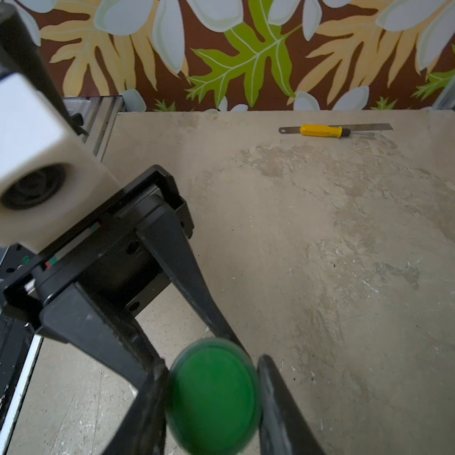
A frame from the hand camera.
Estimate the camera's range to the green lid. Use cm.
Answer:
Somewhere near 8.2cm.
